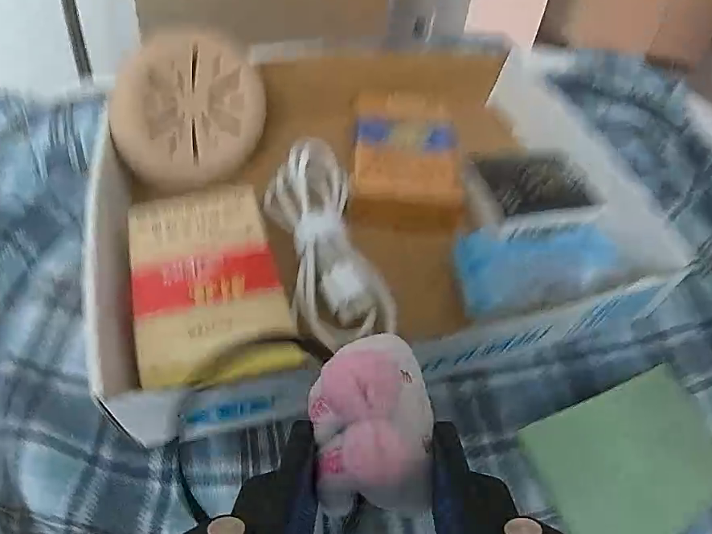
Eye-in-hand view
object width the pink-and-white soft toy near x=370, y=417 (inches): 1.1
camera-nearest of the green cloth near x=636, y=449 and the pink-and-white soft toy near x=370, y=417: pink-and-white soft toy
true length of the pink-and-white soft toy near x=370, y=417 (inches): 1.6
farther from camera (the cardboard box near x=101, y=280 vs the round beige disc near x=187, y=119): round beige disc
